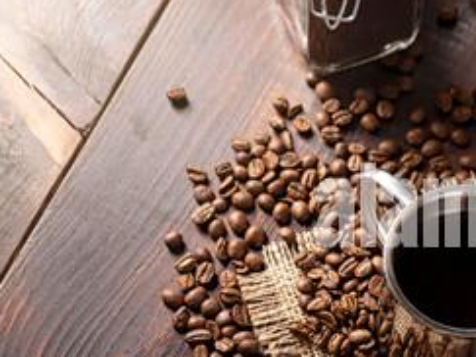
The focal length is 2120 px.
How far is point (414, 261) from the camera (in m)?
1.00
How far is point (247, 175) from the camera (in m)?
1.10
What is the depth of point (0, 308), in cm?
106.9
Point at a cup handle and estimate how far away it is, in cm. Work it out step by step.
Position in the image: (373, 199)
Edges: (379, 242), (384, 171)
Apparent size = √((384 − 379)² + (242 − 171)²) = 71 px
Actual size ≈ 3.4 cm
Depth = focal length × actual size / apparent size = 2120 × 3.4 / 71 = 101.5 cm
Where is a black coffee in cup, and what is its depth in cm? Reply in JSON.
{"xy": [463, 269], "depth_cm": 99.8}
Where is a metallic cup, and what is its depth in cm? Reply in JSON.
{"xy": [441, 340], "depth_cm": 99.0}
